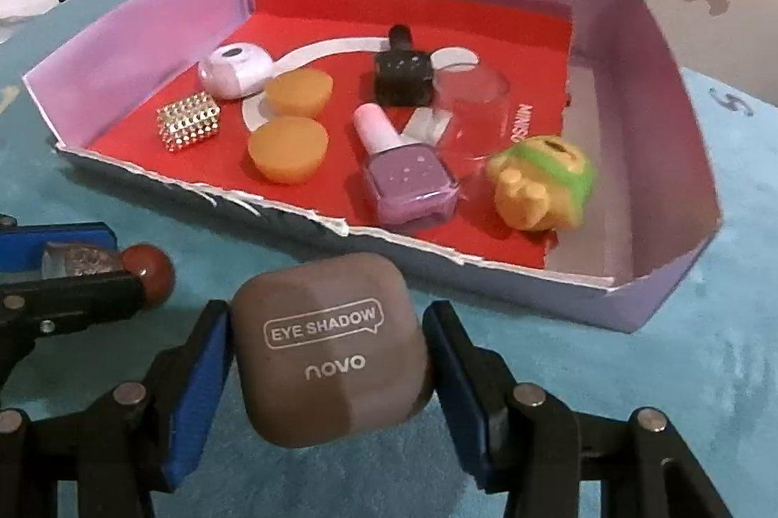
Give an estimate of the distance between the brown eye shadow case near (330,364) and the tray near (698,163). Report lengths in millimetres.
around 133 mm
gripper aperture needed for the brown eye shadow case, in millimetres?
around 47 mm
